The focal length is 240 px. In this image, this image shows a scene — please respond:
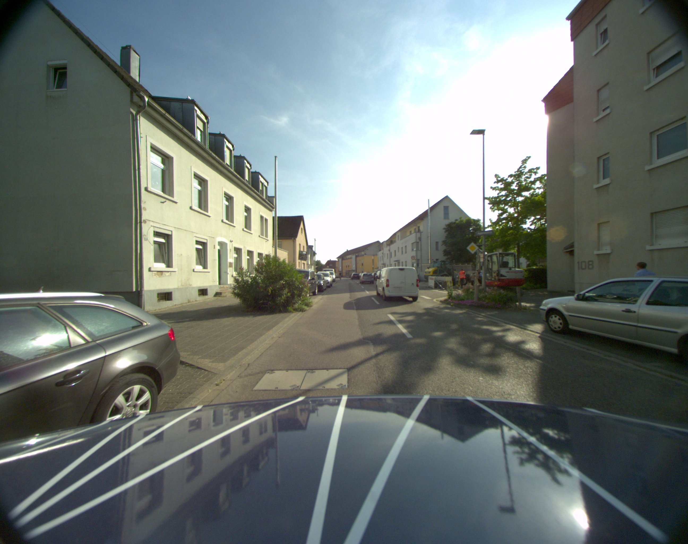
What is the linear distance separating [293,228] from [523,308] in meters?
29.6

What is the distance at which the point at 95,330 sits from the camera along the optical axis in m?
2.14

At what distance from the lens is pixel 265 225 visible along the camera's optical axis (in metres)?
22.0

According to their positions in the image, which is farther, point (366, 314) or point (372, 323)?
point (366, 314)

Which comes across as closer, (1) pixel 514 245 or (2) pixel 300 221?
(1) pixel 514 245

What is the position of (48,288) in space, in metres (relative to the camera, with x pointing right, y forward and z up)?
(-10.38, 8.44, -0.47)

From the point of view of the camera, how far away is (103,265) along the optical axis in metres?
8.39

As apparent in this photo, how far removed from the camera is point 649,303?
4084 millimetres

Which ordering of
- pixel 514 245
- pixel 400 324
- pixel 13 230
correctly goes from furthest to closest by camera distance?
pixel 514 245 → pixel 13 230 → pixel 400 324

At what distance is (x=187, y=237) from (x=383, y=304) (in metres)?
10.2

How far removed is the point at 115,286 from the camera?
27.5 feet

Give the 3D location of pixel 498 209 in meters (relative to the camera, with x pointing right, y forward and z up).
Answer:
(12.55, 19.84, 5.35)

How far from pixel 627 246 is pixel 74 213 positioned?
65.4 ft

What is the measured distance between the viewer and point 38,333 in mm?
1749

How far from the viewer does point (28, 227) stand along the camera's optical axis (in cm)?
849

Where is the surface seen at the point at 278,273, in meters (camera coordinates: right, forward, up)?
(-2.74, 9.94, 0.06)

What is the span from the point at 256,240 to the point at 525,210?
66.1 ft

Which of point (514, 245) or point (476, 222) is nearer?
point (514, 245)

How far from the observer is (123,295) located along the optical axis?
8384 mm

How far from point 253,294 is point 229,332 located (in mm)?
2509

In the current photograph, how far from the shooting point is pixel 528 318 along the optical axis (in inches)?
345

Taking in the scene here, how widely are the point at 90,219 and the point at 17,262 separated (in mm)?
3032

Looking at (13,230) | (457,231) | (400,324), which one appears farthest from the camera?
(457,231)
